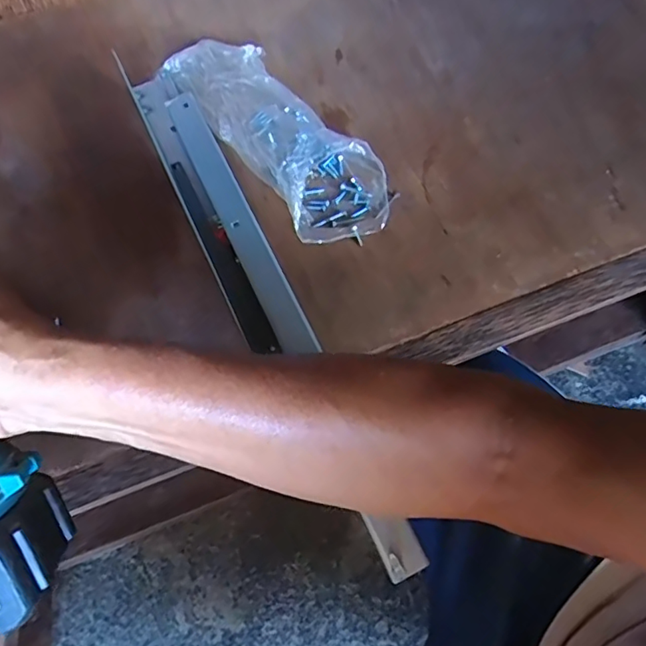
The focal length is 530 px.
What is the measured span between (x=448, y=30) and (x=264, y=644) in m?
0.723

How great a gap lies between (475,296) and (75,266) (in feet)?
1.121

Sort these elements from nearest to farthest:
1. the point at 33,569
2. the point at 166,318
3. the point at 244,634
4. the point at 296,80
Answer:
the point at 33,569
the point at 166,318
the point at 296,80
the point at 244,634

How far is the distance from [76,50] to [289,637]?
0.699 meters

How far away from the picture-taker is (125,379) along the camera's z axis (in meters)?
0.250

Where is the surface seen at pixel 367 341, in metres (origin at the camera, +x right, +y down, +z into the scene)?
(0.035, 0.015, 0.426)

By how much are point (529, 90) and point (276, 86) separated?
0.799 feet

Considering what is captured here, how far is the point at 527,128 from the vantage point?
19.42 inches

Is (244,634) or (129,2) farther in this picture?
(244,634)

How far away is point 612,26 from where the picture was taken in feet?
1.736

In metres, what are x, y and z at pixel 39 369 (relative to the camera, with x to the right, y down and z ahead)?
(-0.128, 0.021, 0.241)

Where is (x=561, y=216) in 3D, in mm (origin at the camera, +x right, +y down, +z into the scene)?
(207, -92, 463)

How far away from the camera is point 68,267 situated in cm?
45.7

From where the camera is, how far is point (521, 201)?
18.45 inches

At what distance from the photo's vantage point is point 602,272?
0.446 m

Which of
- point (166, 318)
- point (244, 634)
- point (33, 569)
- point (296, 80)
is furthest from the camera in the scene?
point (244, 634)

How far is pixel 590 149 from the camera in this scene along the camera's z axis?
50.2 centimetres

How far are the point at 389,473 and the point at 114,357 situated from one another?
15.0 cm

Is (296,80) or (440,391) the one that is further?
(296,80)

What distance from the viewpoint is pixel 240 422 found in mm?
262

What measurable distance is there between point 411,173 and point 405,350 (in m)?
0.168

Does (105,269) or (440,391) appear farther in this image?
(105,269)

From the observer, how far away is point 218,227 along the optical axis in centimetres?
45.0
